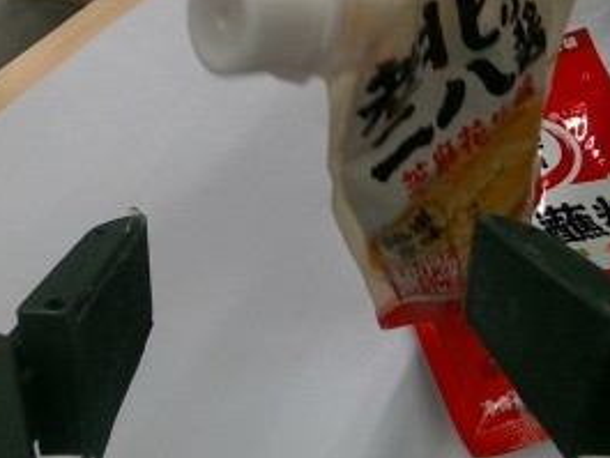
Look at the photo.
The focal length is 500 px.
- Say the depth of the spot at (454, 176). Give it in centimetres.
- 13.6 cm.
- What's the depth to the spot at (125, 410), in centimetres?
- 23.4 cm.
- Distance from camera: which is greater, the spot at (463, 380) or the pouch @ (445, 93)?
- The spot at (463, 380).
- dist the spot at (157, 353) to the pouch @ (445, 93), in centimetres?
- 19.4 cm.
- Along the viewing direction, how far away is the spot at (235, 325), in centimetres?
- 25.6 cm.
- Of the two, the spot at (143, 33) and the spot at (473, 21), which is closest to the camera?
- The spot at (473, 21).
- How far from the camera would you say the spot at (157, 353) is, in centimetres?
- 25.0 cm.
